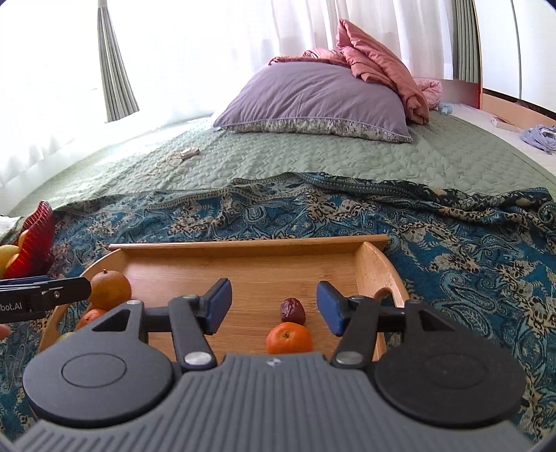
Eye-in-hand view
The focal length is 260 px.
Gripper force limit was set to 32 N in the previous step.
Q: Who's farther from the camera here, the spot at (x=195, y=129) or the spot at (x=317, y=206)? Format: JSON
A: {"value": "spot at (x=195, y=129)"}
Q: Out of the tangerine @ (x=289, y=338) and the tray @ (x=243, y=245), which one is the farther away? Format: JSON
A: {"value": "tray"}
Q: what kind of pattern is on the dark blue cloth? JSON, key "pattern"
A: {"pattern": "ornate swirls"}
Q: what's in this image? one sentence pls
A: A black two-fingered gripper is over a wooden tray holding fruit on a patterned cloth, with a bed and pillow behind it.
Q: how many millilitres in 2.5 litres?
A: 2500 mL
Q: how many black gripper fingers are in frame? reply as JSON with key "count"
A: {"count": 2}
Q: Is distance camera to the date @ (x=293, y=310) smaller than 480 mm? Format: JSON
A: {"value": true}
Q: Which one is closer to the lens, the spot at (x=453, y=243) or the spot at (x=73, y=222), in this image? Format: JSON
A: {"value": "spot at (x=453, y=243)"}
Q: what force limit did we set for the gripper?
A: 32 N
